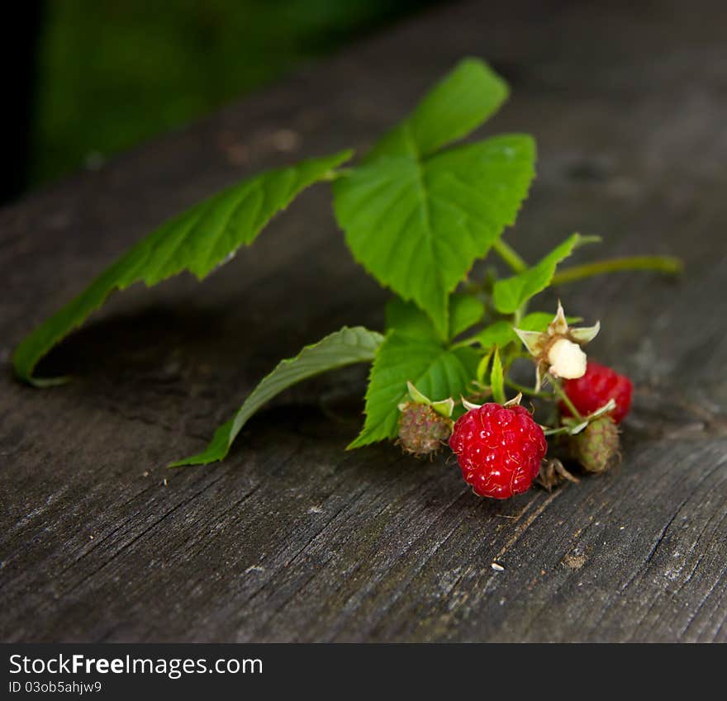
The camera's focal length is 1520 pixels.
gripper aperture needed for the unripe green raspberry seen at 596,445?
=> Around 1 cm.
gripper aperture needed for the ripe red raspberry seen at 498,449?
=> Around 2 cm.
how long is the green leaf seen at 182,248 actually, not in the image
=> Around 8 cm.
hey which is further back, the ripe red raspberry seen at 498,449 or the green leaf seen at 182,248
=> The green leaf.
